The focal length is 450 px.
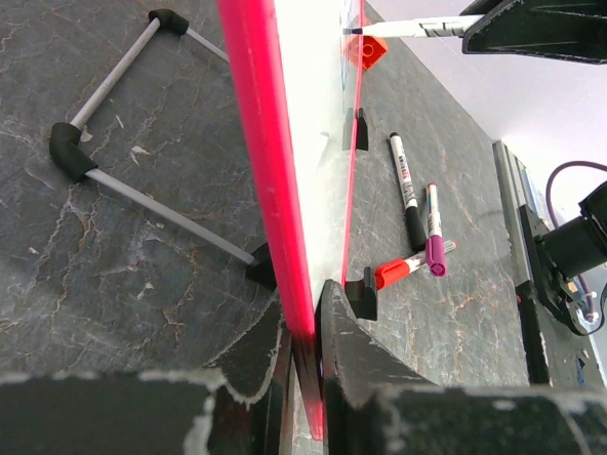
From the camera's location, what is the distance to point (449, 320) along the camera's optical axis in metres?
0.326

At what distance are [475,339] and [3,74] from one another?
33.3cm

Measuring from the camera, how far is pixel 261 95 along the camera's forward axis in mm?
64

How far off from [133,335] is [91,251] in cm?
3.7

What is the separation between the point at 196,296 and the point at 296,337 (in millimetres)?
96

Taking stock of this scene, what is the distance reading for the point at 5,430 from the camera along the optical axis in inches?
1.32

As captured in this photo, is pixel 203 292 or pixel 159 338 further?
pixel 203 292

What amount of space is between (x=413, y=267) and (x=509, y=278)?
202mm

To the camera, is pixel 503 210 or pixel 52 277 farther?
pixel 503 210

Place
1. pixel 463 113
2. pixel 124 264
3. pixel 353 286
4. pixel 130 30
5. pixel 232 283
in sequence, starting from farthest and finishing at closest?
pixel 463 113 > pixel 130 30 > pixel 353 286 > pixel 232 283 > pixel 124 264

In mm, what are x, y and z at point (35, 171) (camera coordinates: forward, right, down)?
(175, -104, -22)

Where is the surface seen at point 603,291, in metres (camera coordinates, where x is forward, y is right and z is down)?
(0.596, 0.414, 0.088)

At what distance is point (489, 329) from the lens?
1.184ft

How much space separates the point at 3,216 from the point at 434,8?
0.696 metres

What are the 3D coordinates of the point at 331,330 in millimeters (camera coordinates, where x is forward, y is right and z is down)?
(102, 7, 24)

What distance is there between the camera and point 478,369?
0.316 meters

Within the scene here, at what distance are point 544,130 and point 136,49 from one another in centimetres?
73.2

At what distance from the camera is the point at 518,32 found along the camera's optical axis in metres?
0.244

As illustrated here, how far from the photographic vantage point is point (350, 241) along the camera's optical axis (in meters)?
0.294

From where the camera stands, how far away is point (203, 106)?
0.267 metres

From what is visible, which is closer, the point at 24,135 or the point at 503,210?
the point at 24,135

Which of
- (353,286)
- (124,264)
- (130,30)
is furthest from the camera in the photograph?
(130,30)

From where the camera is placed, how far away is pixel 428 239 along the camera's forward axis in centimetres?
34.0
